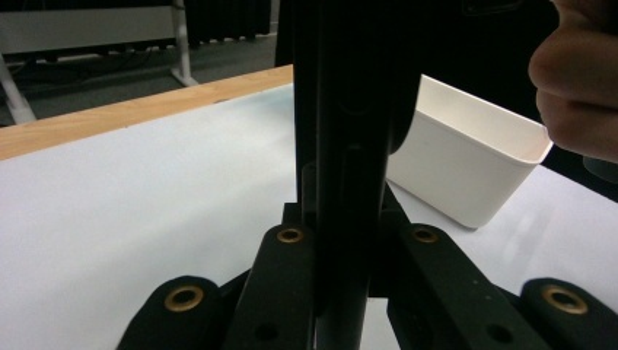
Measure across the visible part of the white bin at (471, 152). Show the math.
Actual size ≈ 12.9 cm
Opposite edges: (444, 212), (489, 104)
Size in the image = √((489 − 444)² + (212 − 104)²) = 117 px
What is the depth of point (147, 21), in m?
1.531
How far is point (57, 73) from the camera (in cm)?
167.1
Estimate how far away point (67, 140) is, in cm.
36.5
